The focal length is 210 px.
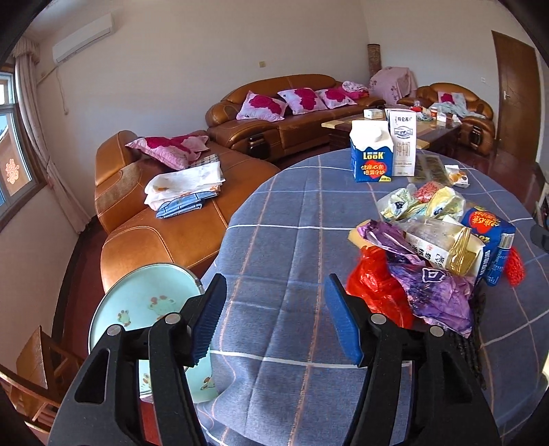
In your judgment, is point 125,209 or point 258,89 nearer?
point 125,209

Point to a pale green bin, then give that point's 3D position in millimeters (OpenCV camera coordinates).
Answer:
(148, 309), at (-243, 160, 329)

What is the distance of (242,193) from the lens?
898 millimetres

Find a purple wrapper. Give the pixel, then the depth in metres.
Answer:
(432,285), 0.127 metres

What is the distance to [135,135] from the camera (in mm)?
1444

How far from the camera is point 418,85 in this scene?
256.7 centimetres

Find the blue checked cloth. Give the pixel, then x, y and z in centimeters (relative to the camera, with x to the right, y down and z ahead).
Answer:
[275, 240], at (0.0, 2.0, 28.1)

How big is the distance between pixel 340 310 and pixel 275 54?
3261 millimetres

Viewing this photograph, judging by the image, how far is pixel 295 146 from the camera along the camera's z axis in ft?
6.51

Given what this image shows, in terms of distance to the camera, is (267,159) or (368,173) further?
(267,159)

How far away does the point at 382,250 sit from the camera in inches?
7.36

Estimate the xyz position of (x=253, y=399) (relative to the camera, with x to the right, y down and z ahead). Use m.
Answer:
(-0.017, 0.139, 0.126)

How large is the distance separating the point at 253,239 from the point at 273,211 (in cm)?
6.7

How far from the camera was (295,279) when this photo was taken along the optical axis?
228mm

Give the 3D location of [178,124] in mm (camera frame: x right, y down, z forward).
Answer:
(-1148, -1209, 2132)

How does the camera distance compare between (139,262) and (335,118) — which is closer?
(139,262)

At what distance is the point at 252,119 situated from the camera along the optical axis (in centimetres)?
187.6

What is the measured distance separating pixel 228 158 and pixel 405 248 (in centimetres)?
129.1

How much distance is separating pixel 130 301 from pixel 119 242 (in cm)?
65.5

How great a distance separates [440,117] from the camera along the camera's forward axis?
1.28m

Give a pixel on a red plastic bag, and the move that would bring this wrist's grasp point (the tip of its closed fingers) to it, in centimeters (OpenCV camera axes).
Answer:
(374, 285), offset (8.8, 1.8, 3.7)
